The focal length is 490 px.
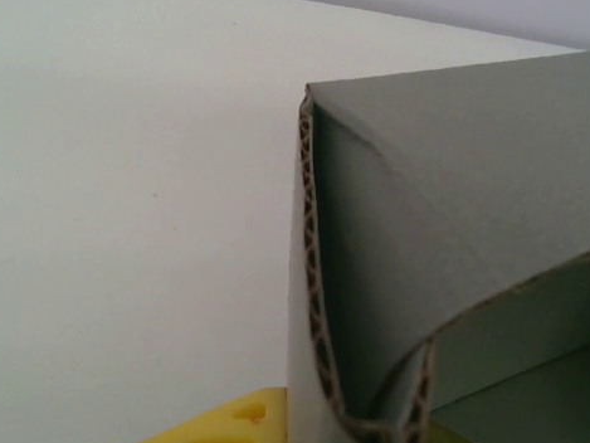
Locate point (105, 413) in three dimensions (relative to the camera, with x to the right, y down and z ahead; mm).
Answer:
(-83, 84, 214)

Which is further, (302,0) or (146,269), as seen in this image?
(302,0)

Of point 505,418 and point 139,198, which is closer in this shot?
point 505,418

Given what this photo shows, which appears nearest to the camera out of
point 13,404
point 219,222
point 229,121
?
point 13,404

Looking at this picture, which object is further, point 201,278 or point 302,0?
point 302,0

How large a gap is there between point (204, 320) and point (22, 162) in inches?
5.44

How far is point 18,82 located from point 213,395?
22.9cm

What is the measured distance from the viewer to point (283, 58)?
371 mm

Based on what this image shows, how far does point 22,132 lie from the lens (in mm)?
287

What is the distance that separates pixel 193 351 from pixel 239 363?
2.3 centimetres

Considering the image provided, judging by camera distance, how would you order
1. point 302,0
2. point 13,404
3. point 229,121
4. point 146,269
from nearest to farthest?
point 13,404 < point 146,269 < point 229,121 < point 302,0

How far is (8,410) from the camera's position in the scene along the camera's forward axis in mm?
207

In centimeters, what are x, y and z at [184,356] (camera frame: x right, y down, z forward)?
(-5.3, 6.4, 23.4)

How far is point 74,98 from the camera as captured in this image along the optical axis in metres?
0.310

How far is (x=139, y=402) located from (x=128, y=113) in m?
0.178

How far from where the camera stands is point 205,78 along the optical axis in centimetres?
34.2

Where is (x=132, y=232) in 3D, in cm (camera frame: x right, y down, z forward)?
(-8.7, 0.6, 26.6)

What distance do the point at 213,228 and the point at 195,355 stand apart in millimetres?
73

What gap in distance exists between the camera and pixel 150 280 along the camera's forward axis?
0.829 feet

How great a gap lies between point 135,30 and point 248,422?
0.343 metres

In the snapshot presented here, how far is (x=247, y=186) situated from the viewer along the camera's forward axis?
29.8 centimetres

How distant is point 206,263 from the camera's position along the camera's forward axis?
0.264 meters

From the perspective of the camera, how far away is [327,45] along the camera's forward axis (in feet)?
1.275
